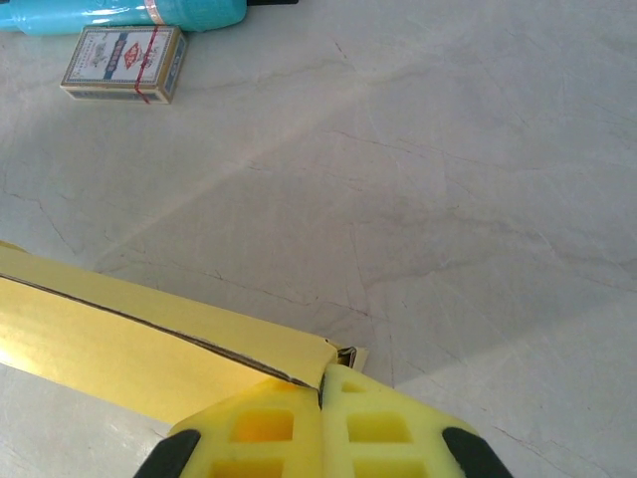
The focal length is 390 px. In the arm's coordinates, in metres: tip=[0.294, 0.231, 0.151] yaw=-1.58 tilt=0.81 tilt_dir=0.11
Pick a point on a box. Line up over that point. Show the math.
Box: pixel (122, 64)
Spot straight below the gripper: (350, 382)
Offset right in the image ≈ -0.165 m
Offset up in the image ≈ 0.233 m
Image right, in the arm's axes = (cos(yaw), sin(yaw)) = (cos(-1.58), sin(-1.58)) = (-0.009, -1.000)
Image up, in the arm's axes = (-sin(yaw), cos(yaw)) = (1.000, -0.009)
Move = offset right × image right + offset up × image up = -0.165 × (-0.009, -1.000) + 0.233 × (1.000, -0.009) = (0.234, 0.163) m
New position = tip + move = (0.294, 0.231) + (0.234, 0.163) = (0.528, 0.394) m
Length of the move = √(0.234² + 0.163²) = 0.285 m
Already lined up (within 0.02 m)? 0.285 ≥ 0.02, so no
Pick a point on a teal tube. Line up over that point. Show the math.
Teal tube: pixel (34, 17)
Spot straight below the gripper: (350, 382)
Offset right in the image ≈ -0.252 m
Offset up in the image ≈ 0.291 m
Image right, in the arm's axes = (cos(yaw), sin(yaw)) = (cos(-1.58), sin(-1.58)) = (-0.009, -1.000)
Image up, in the arm's axes = (-sin(yaw), cos(yaw)) = (1.000, -0.009)
Move = offset right × image right + offset up × image up = -0.252 × (-0.009, -1.000) + 0.291 × (1.000, -0.009) = (0.293, 0.249) m
New position = tip + move = (0.294, 0.231) + (0.293, 0.249) = (0.587, 0.480) m
Length of the move = √(0.293² + 0.249²) = 0.385 m
Already lined up (within 0.02 m)? 0.385 ≥ 0.02, so no
